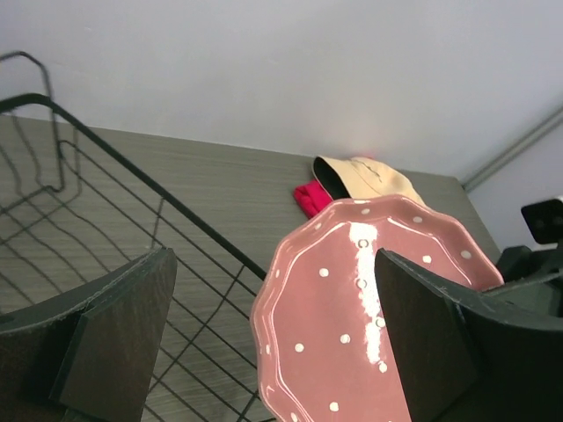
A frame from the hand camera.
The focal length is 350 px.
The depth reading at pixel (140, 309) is 11 centimetres.
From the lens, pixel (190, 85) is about 55 centimetres away.
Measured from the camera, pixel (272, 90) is 59 centimetres away.
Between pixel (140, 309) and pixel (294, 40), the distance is 51 centimetres.
